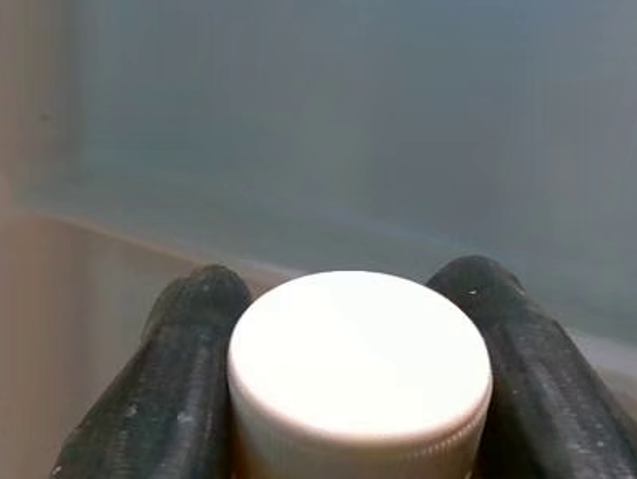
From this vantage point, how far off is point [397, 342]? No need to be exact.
Approx. 3 inches.
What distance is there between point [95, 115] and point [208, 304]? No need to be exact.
Approx. 12 inches.
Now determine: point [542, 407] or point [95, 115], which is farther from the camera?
Point [95, 115].
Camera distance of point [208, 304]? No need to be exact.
Approx. 3 inches.
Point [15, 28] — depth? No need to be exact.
Approx. 13 inches.
